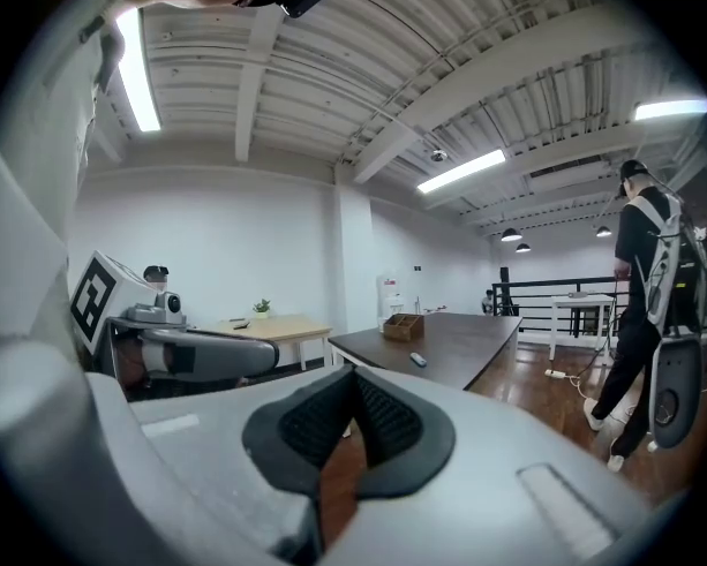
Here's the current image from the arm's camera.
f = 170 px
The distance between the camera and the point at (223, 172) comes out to 167 cm.
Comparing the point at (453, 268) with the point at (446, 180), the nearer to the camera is the point at (446, 180).
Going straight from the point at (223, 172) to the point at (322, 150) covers 135 cm.
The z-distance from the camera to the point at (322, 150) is 209 cm.
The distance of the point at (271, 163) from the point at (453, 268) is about 435 cm.
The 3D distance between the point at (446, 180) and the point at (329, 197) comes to 166 cm.
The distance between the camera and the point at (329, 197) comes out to 245 cm.
